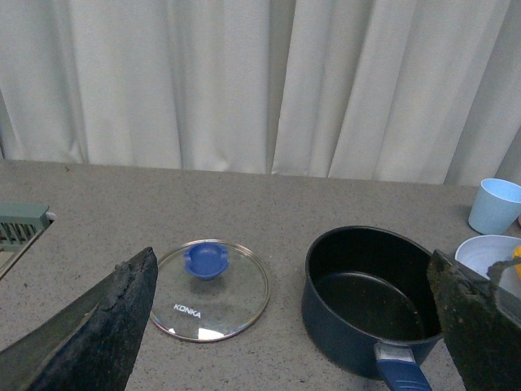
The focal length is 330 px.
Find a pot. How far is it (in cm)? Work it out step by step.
Position in the image: (369, 315)
Endpoints: (366, 376), (381, 229)
Span in the image = √((381 - 366)² + (376 - 229)²) = 148 px
Real span ≈ 17.6 cm
Depth = focal length · real span / span in the image = 330 · 17.6 / 148 = 39.2 cm
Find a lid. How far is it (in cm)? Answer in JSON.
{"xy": [212, 288], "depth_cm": 44.2}
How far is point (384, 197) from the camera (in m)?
0.667
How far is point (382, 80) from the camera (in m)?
0.585
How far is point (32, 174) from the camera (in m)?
0.660
